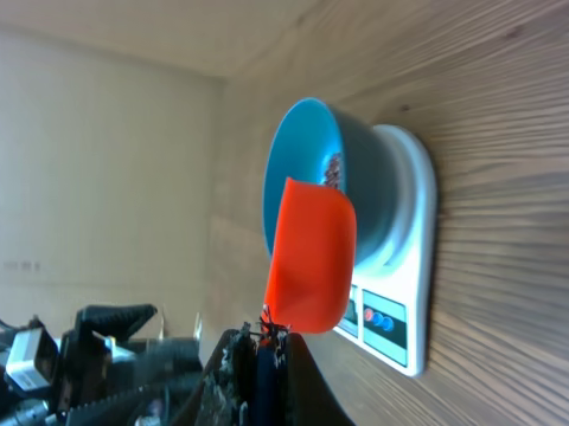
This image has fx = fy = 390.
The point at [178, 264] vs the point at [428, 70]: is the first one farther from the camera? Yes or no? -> yes
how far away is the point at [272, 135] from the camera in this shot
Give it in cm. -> 71.2 centimeters
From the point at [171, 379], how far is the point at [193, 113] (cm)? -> 77.7 centimeters
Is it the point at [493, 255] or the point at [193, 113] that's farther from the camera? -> the point at [193, 113]
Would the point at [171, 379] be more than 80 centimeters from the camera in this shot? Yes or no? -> no
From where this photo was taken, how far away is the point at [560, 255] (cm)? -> 23.7 centimeters
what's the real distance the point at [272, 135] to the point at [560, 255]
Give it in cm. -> 54.0 centimeters
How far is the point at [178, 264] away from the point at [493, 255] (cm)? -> 95.4 centimeters
